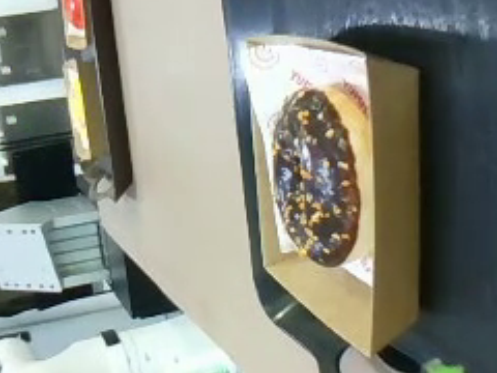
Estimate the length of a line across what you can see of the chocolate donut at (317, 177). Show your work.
Real size ≈ 9.2 cm
Opposite edges: (315, 88), (315, 262)
Size in the image = 262 − 88 = 174 px
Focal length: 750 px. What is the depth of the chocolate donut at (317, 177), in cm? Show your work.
Depth = focal length × real size / size in the image = 750 × 9.2 / 174 = 39.7 cm
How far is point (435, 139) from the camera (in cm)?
32.4
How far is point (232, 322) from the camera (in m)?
0.68
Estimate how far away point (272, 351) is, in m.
0.59
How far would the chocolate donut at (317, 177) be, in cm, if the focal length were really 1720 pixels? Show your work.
Depth = focal length × real size / size in the image = 1720 × 9.2 / 174 = 90.9 cm
